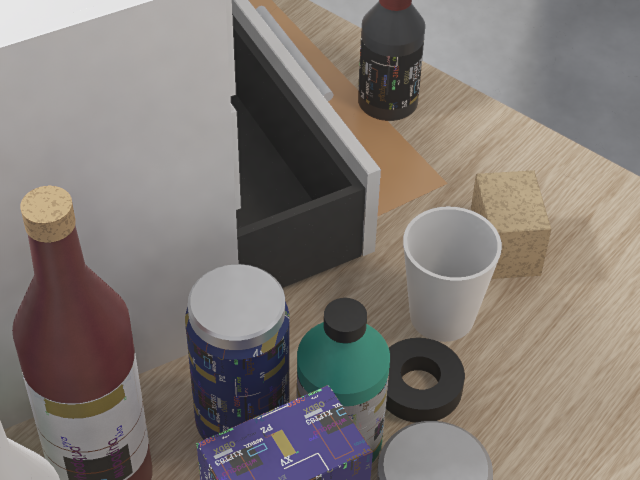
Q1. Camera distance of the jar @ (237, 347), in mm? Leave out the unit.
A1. 901

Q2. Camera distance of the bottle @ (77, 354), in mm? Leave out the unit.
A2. 825

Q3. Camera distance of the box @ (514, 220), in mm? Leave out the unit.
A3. 1089

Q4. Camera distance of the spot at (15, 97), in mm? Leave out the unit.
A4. 797

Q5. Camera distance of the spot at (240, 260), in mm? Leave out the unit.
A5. 1048

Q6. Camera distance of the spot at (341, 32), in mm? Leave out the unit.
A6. 1340

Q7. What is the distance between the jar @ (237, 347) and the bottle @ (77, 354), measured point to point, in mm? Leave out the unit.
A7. 122

